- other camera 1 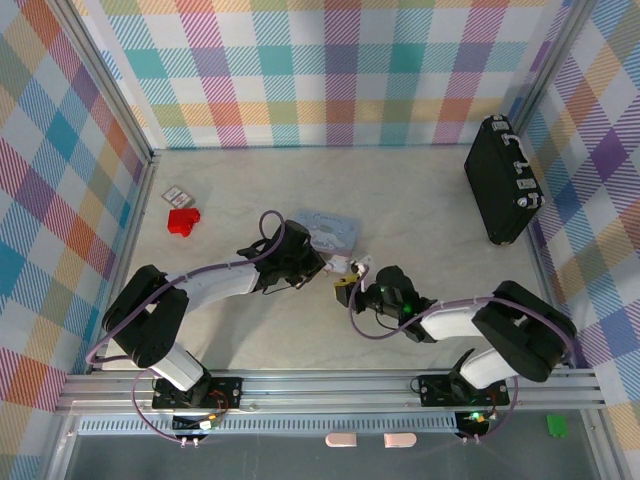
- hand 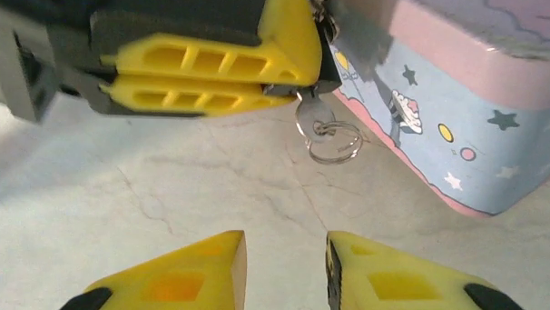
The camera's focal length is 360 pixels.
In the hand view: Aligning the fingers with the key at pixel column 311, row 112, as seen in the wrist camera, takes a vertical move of 1.7 cm up.
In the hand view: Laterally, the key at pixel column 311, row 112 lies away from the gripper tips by 1.0 cm to the right.
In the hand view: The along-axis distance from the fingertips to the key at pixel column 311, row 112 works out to 4.6 cm.
